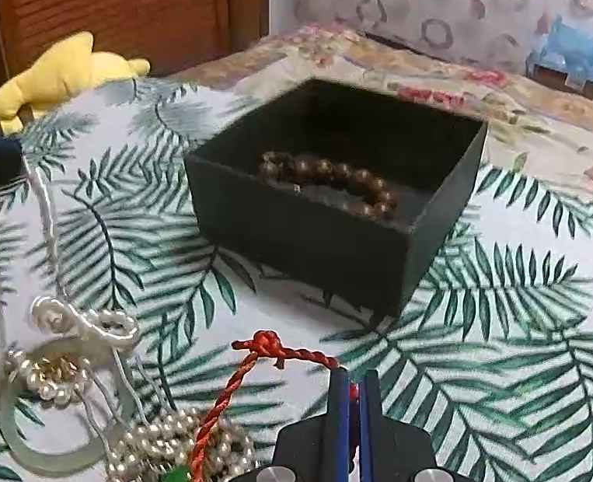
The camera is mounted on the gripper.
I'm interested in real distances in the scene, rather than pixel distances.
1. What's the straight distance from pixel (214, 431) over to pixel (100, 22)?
Just about 113.0 cm.
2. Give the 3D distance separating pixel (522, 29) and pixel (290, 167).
I'd say 190.9 cm.
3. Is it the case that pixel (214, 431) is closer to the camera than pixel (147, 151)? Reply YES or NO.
YES
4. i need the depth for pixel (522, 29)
I'd say 172.7 cm.
